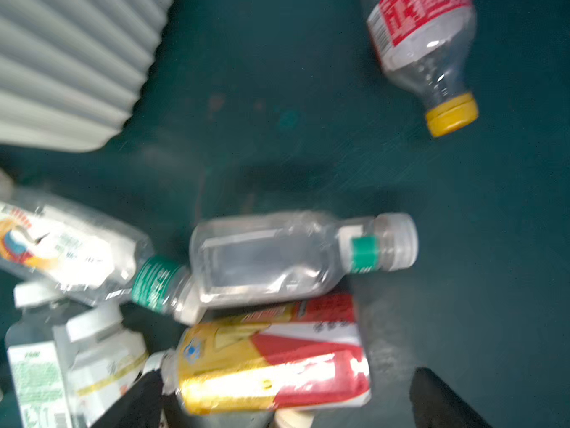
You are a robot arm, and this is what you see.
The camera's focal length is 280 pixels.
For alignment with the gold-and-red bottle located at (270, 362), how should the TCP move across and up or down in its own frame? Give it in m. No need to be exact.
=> The gripper should go 0.01 metres to the left and 0.08 metres down.
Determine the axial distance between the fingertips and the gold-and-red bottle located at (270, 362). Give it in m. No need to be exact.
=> Something like 0.07 metres.
